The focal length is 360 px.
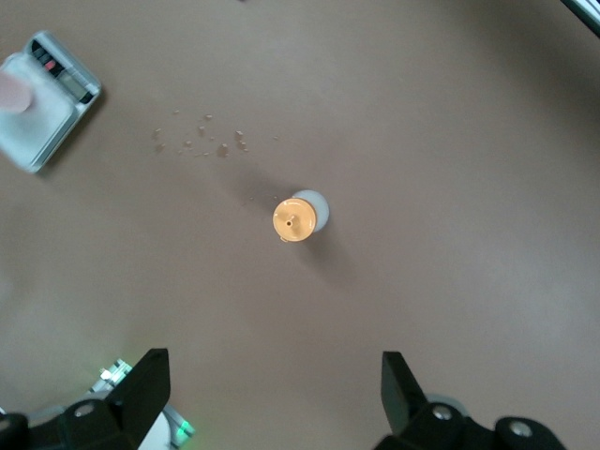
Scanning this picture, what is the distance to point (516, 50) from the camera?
538mm

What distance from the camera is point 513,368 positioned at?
23.10 inches

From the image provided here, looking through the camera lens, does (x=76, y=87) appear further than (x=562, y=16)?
Yes

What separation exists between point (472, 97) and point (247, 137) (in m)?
0.36

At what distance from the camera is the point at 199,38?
59.3 cm

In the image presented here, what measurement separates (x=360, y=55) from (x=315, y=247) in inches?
12.29

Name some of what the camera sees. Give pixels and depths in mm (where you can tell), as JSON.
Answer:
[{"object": "pink cup", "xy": [11, 92]}, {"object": "sauce bottle", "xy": [298, 216], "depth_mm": 442}]

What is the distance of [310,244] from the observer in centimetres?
60.7

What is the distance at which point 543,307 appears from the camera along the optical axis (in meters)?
0.57

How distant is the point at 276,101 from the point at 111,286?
1.456ft

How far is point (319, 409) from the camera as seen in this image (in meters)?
0.63

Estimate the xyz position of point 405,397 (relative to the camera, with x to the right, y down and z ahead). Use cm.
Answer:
(3.3, 5.4, 11.4)

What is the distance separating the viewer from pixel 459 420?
0.333ft

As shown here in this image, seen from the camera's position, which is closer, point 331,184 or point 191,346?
point 331,184

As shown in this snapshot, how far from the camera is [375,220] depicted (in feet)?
1.94

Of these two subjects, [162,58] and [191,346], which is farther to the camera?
[191,346]

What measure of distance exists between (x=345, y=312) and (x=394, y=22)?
0.47 meters

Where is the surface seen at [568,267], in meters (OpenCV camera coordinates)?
(0.416, 0.064, 0.561)
